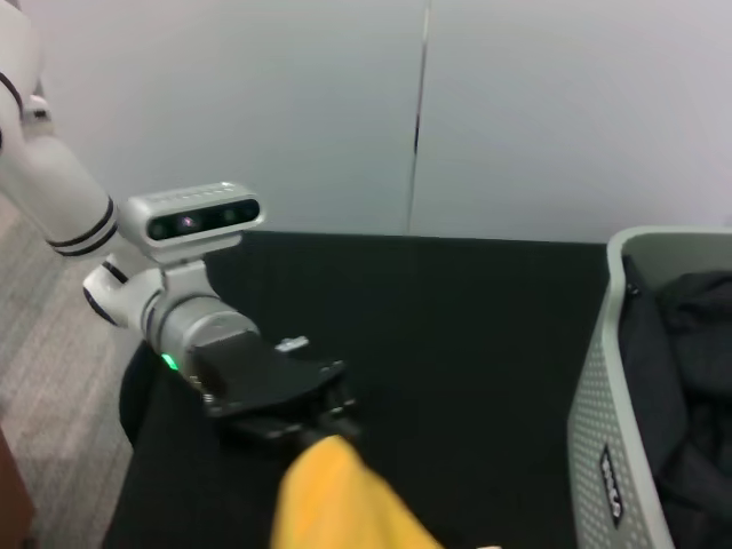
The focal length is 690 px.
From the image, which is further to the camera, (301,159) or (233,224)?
(301,159)

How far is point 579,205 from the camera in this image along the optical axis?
2.656ft

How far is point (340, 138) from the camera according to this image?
75.7cm

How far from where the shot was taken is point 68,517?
1349mm

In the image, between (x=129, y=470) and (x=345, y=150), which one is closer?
(x=129, y=470)

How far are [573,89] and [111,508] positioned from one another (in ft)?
3.824

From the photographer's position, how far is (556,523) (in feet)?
1.768

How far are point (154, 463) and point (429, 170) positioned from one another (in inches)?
16.60

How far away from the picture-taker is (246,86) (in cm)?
72.0

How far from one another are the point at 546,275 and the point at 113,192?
505 millimetres

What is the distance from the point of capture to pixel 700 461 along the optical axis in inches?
15.87

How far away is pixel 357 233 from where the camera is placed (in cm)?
83.8

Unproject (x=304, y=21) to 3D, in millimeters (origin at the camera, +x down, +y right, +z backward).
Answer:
(-248, -67, -676)

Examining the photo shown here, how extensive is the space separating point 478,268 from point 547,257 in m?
0.086

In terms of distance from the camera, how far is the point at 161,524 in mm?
526

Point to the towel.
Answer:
(337, 499)

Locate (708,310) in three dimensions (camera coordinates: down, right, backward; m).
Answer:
(0.024, 0.244, -0.508)

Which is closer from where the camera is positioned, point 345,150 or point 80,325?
point 345,150
